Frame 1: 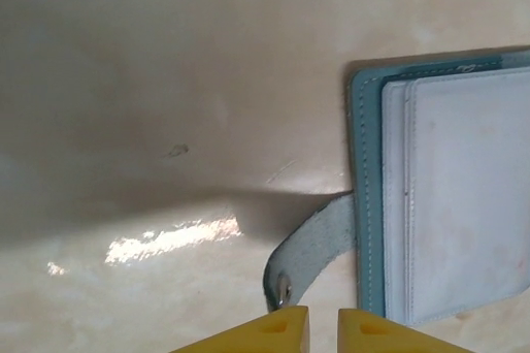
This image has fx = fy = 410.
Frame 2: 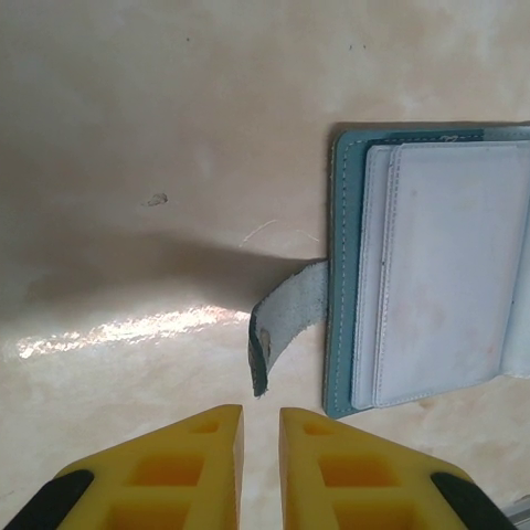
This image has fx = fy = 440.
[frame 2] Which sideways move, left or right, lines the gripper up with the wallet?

Right.

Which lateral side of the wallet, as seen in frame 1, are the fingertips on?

Left.

